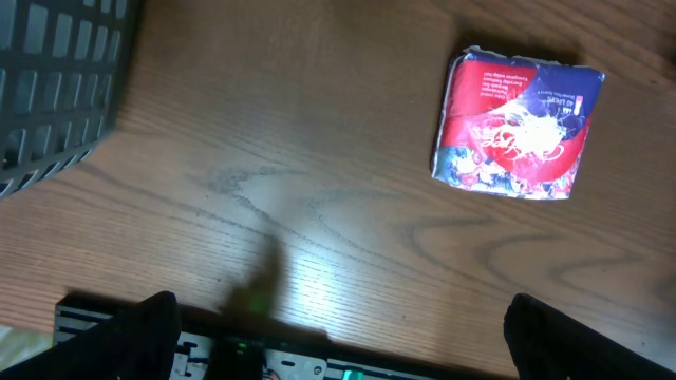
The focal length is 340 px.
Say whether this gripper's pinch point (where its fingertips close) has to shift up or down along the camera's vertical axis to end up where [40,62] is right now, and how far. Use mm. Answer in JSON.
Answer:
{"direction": "up", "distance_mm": 109}

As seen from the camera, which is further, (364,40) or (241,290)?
(241,290)

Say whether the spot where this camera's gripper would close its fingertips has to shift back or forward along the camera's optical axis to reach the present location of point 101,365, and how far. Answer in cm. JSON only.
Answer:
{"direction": "back", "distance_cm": 3.0}

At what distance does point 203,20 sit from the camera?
12.52 inches

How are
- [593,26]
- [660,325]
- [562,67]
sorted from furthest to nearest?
[660,325]
[593,26]
[562,67]

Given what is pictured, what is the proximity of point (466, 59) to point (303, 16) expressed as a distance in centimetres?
15.6

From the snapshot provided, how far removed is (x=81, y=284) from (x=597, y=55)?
0.603 metres

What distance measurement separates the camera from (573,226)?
40.1 cm

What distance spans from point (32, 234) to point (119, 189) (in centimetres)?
10.7

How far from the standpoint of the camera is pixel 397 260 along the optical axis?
394mm

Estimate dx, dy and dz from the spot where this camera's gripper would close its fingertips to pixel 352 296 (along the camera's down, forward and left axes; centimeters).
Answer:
(8.9, 30.6, -1.5)

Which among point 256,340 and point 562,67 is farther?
point 256,340

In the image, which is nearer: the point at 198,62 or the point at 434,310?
the point at 198,62

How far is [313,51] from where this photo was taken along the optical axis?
33.2 centimetres

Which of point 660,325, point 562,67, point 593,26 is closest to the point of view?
point 562,67

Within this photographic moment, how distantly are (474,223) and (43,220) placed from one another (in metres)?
0.462

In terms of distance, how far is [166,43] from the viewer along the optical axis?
12.61 inches

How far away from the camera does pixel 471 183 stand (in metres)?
0.324

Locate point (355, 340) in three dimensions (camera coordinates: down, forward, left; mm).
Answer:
(182, 416, -19)

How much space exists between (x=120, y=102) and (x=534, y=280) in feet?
1.633

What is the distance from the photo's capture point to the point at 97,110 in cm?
28.6

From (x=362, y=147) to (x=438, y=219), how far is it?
119 mm

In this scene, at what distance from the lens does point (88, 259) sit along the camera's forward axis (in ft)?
1.200

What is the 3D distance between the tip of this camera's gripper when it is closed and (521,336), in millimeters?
48

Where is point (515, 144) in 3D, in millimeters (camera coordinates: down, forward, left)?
(-43, 310, -160)

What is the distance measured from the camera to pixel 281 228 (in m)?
0.374

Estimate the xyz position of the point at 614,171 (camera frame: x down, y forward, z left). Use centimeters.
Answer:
(-2.2, 38.7, -31.3)
